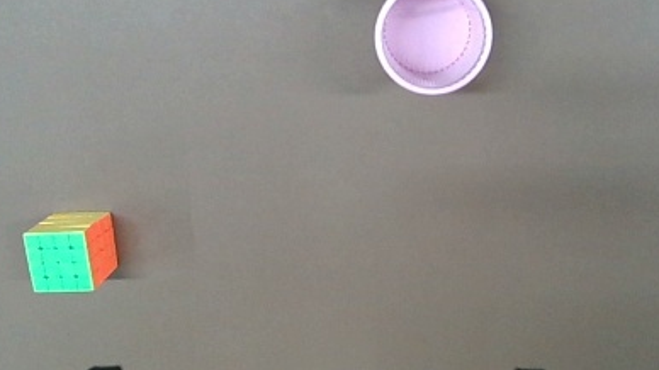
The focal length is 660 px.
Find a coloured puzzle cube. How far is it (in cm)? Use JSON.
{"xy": [70, 246], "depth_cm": 60.0}
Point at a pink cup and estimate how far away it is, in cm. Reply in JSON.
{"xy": [432, 34], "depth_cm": 59.5}
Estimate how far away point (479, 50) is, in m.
0.52
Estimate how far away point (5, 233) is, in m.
0.66
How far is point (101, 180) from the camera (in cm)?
64.6
